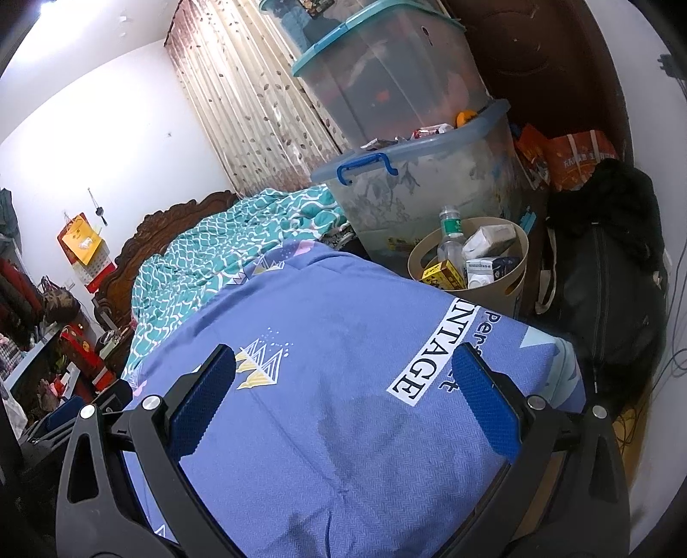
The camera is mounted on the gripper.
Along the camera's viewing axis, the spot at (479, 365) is 8.9cm out.
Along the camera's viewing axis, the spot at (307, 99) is 122.9cm out.
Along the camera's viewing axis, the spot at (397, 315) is 32.8cm out.
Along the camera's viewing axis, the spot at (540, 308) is 48.9cm out.
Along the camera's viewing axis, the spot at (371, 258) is 79.1cm out.
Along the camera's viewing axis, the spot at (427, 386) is 22.7cm out.
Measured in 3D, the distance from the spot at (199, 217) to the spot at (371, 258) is 205.7cm.
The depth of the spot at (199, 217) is 218.9cm.
